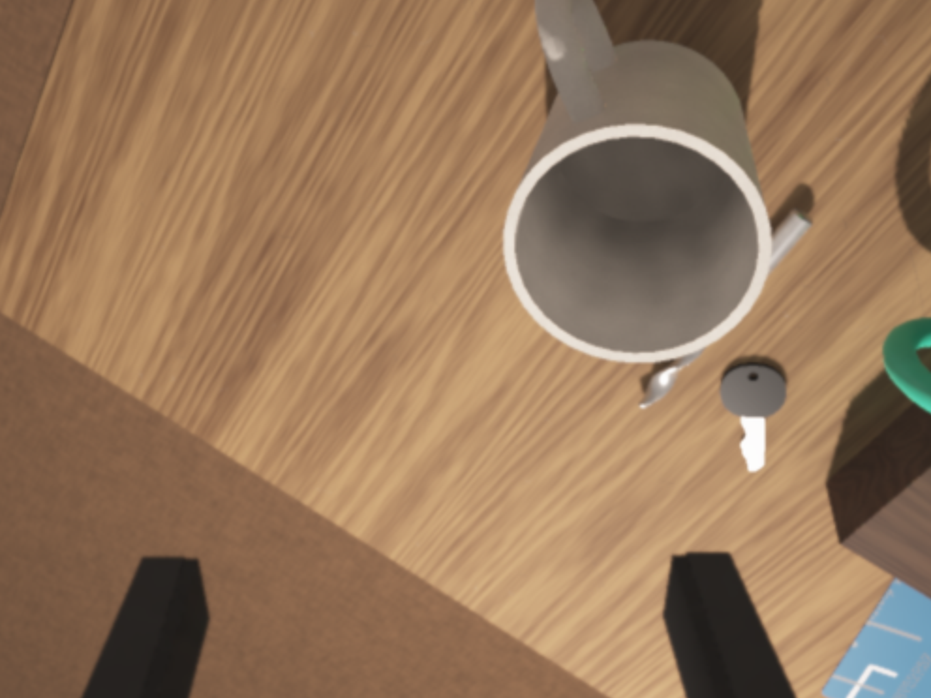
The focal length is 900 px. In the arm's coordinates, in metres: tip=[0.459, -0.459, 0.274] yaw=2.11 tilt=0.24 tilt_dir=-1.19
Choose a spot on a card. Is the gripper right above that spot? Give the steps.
Card: pixel (915, 659)
Going straight down, the gripper lands at: (579, 119)
Offset right in the image ≈ 0.161 m
Offset up in the image ≈ -0.239 m
Image right, in the arm's axes = (cos(yaw), sin(yaw)) = (cos(2.11), sin(2.11)) = (-0.513, 0.858)
Image up, in the arm's axes = (-sin(yaw), cos(yaw)) = (-0.858, -0.513)
Move = offset right × image right + offset up × image up = 0.161 × (-0.513, 0.858) + (-0.239) × (-0.858, -0.513) = (0.122, 0.261) m
Target = tip + move = (0.459, -0.459) + (0.122, 0.261) = (0.581, -0.198) m
Distance to move = √(0.122² + 0.261²) = 0.288 m
Lined up (within 0.02 m)? 0.288 ≥ 0.02, so no
